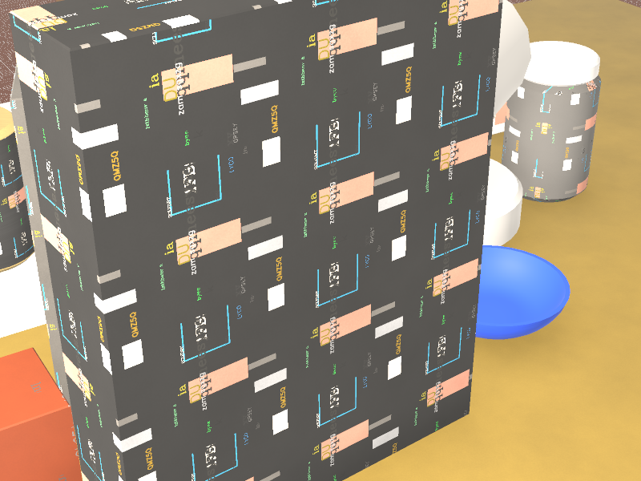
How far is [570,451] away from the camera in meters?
0.618

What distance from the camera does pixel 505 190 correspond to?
830 mm

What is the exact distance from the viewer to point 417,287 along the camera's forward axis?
56.8cm

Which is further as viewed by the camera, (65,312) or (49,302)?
(49,302)

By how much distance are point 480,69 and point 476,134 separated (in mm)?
36

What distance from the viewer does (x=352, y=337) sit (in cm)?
55.2

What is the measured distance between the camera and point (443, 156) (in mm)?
538

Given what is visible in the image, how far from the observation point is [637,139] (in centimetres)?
99.5

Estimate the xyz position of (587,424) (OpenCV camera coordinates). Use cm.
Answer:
(16.2, 11.1, 63.9)

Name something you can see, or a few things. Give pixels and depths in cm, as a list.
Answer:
- jar [553, 121]: 84.4 cm

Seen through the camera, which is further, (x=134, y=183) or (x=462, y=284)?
(x=462, y=284)

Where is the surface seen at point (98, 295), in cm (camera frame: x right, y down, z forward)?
(-9.4, 2.3, 44.7)

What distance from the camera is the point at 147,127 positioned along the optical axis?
0.424m

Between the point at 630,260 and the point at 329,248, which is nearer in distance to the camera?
the point at 329,248

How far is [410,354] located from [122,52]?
26.1 cm

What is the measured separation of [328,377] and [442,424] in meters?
0.113

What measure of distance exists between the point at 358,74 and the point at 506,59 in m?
0.317

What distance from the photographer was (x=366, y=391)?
578 mm
